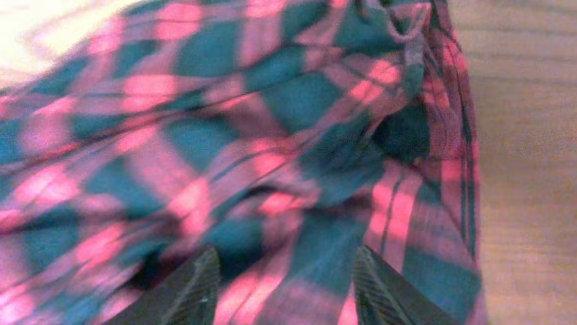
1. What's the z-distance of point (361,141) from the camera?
0.200 meters
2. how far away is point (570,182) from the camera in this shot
0.186 meters
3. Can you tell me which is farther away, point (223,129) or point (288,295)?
Point (223,129)
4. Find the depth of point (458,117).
0.195 meters
